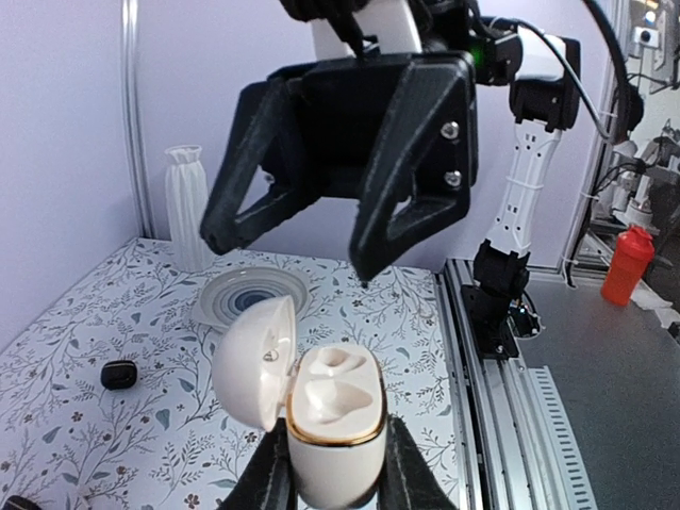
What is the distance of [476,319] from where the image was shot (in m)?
0.580

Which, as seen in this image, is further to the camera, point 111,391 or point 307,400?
point 111,391

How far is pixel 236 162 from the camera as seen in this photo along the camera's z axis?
0.416ft

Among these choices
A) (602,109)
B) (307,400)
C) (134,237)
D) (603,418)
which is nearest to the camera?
(307,400)

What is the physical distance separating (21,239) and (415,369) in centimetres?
67.5

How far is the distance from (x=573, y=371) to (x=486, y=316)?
175mm

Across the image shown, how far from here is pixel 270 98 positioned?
0.456 feet

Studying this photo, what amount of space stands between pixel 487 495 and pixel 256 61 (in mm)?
788

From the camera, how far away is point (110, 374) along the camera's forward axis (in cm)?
40.0

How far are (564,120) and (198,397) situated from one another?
594mm

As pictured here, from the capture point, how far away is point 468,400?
440mm

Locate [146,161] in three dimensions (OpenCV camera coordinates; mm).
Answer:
(-459, -221, 759)

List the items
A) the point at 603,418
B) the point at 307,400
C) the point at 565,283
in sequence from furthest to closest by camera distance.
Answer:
the point at 565,283
the point at 603,418
the point at 307,400

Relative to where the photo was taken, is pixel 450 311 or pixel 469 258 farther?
pixel 469 258

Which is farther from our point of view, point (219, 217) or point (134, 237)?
point (134, 237)

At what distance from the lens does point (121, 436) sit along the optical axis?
0.344 m

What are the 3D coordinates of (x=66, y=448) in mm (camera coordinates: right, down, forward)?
(-327, 234, 306)

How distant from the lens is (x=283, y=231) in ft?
2.556

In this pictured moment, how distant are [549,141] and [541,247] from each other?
0.400 m

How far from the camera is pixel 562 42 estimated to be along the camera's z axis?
33.2 centimetres

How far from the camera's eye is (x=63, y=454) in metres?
0.298

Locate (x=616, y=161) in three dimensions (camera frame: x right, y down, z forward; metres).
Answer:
(0.591, -0.197, 0.602)

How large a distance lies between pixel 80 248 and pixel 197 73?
0.435 metres
